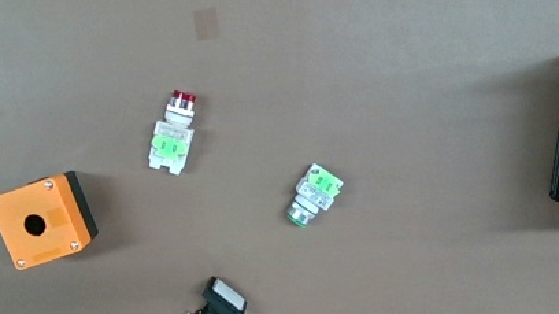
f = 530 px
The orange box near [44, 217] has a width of 0.088 m.
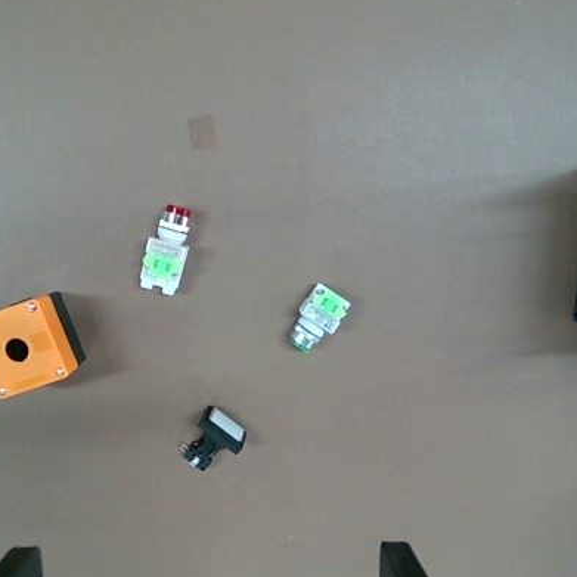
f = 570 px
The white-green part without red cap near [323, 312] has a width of 0.038 m.
